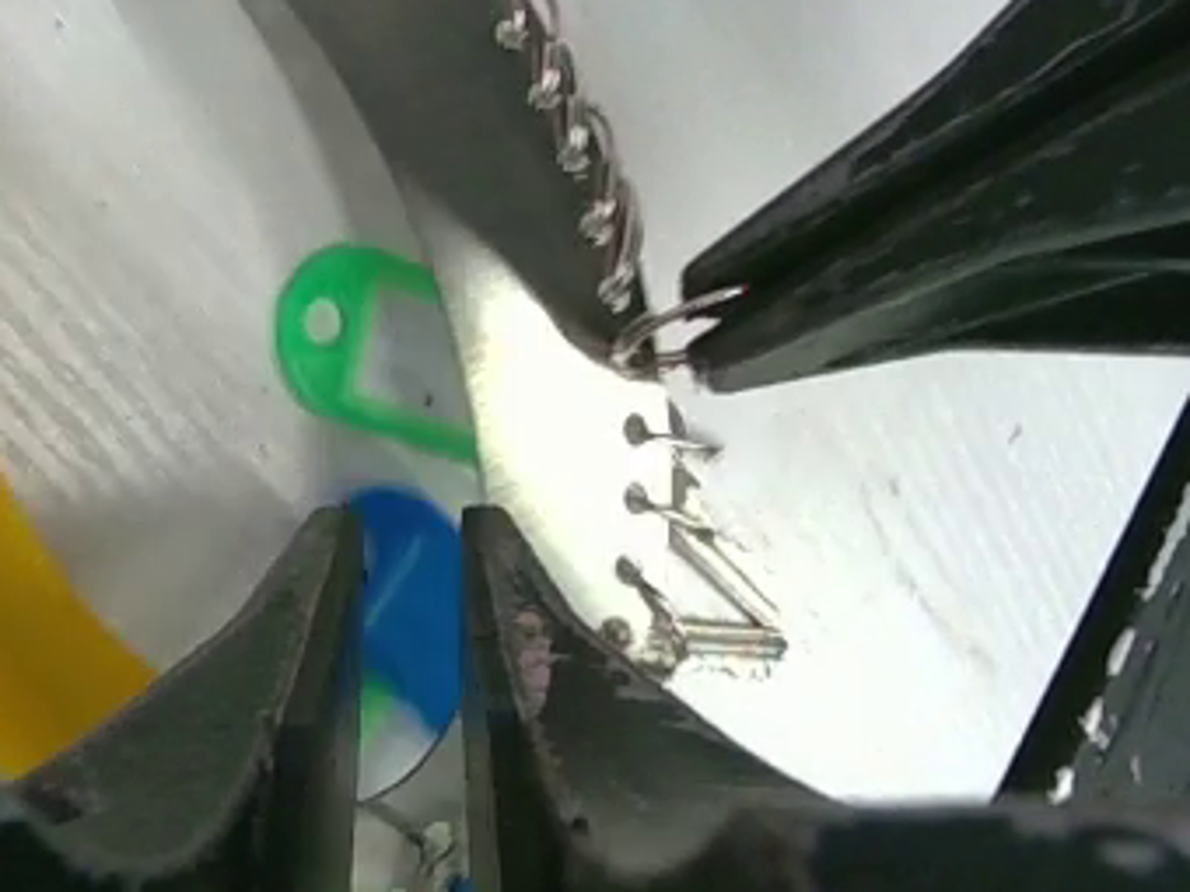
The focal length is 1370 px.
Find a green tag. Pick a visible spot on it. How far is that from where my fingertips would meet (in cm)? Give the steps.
Where the fingertips would meet: pixel (405, 534), depth ≈ 14.9 cm
Green tag: pixel (365, 341), depth ≈ 16.8 cm
Ahead = object depth - fingertip depth = 16.8 - 14.9 = 1.9 cm
Right of the fingertips ≈ -0.5 cm
Down from the fingertips ≈ -2.1 cm
Total distance = sqrt(ahead^2 + right^2 + down^2) = sqrt(1.9^2 + (-0.5)^2 + (-2.1)^2) = 2.9 cm
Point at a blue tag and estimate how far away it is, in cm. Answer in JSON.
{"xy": [418, 620], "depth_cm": 16.5}
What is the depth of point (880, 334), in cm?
14.6
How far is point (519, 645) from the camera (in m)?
0.102
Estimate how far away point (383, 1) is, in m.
0.167
